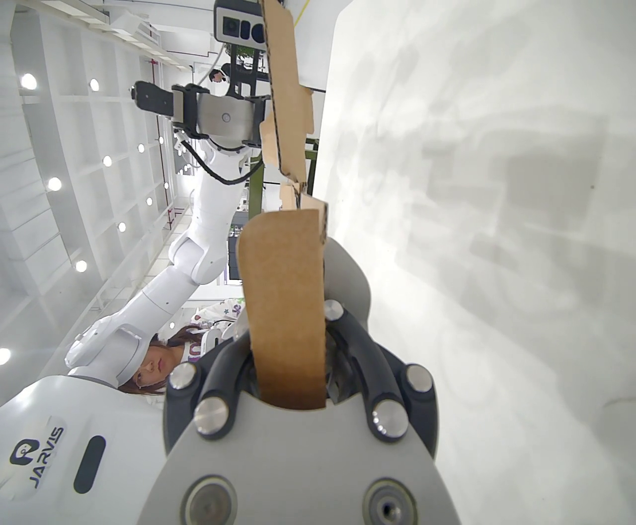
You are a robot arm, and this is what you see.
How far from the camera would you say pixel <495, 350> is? roughly 17.3 cm
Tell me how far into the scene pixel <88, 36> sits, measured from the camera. roughly 359.5 cm
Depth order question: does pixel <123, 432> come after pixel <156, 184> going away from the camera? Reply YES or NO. NO
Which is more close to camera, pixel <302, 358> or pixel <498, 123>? pixel <302, 358>
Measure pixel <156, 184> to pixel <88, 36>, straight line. roughly 315.0 cm
